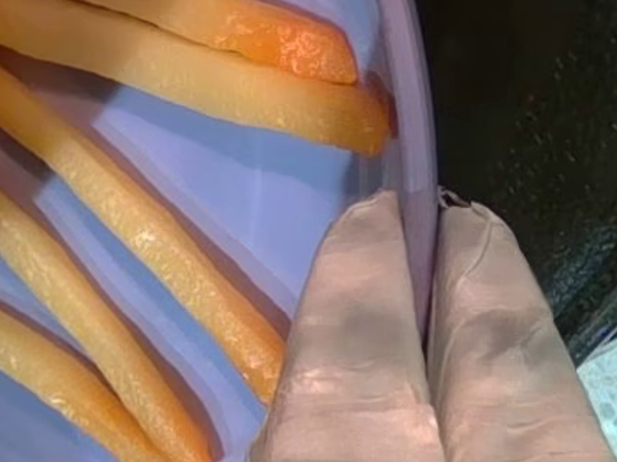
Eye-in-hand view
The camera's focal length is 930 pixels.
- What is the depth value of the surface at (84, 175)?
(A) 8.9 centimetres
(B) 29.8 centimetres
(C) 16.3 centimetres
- (C) 16.3 centimetres
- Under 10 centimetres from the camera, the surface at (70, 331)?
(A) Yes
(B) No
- (B) No
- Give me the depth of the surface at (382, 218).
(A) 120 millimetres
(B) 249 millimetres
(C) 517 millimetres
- (A) 120 millimetres
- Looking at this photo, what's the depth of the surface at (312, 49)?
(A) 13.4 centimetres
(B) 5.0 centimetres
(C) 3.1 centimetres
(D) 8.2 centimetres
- (A) 13.4 centimetres
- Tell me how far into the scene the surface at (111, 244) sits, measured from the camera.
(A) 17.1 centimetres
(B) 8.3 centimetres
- (A) 17.1 centimetres
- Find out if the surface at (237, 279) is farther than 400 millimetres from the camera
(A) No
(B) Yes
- (A) No
